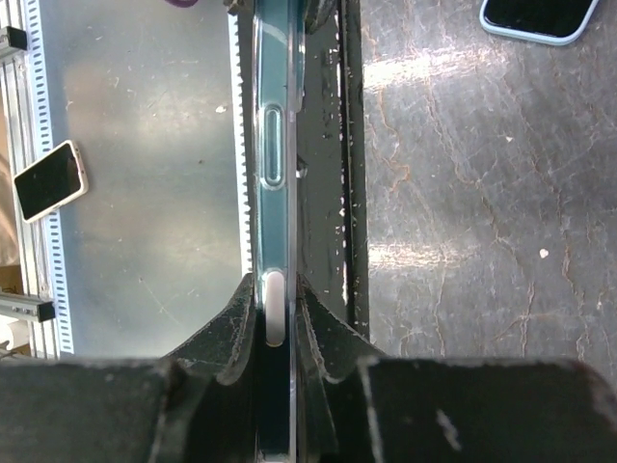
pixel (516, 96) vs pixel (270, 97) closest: pixel (270, 97)
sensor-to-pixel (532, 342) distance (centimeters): 36.4
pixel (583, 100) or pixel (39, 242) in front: pixel (583, 100)
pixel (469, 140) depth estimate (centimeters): 36.7
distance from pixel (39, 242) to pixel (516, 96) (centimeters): 69.4
